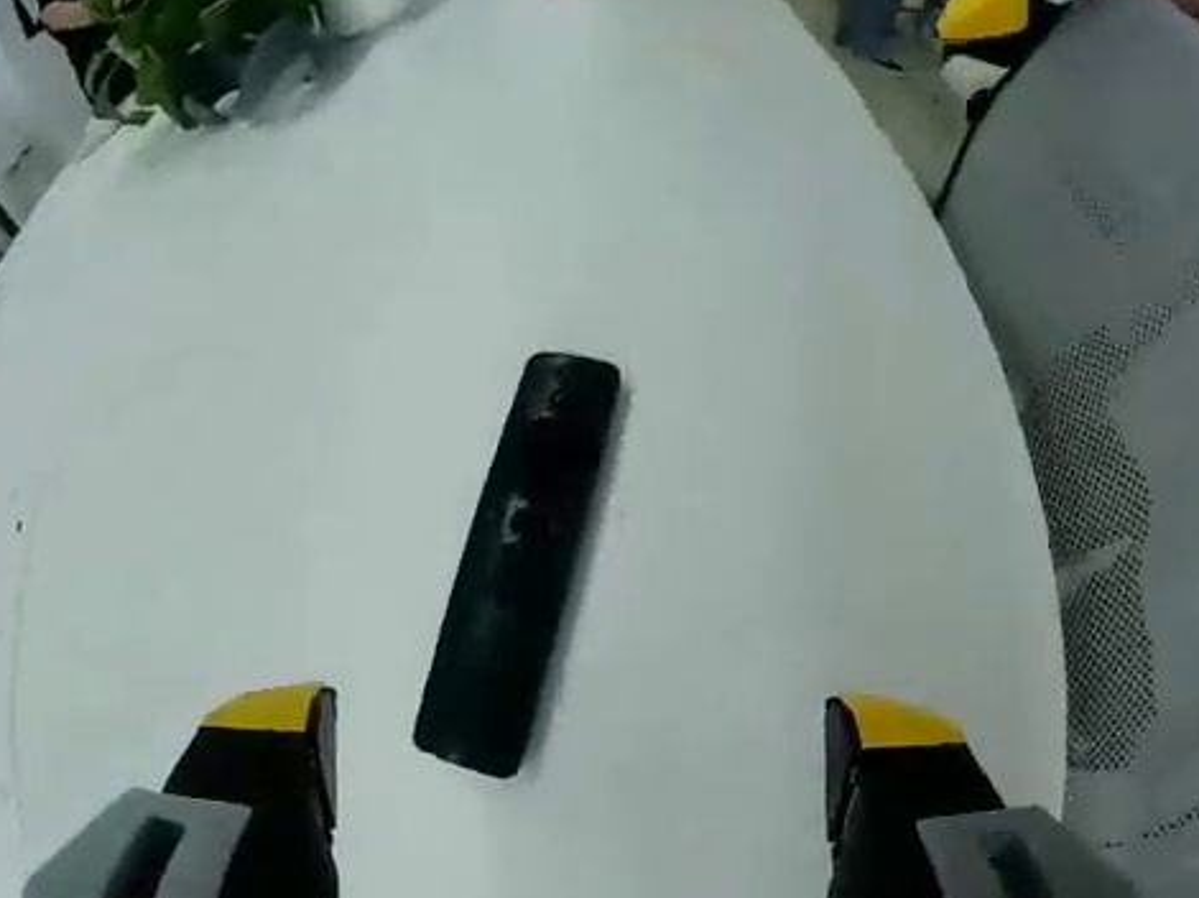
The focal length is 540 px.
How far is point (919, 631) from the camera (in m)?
0.161
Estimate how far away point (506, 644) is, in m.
0.159
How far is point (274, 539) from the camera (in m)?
0.198
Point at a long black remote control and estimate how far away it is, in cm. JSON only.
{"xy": [483, 692], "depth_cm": 15.3}
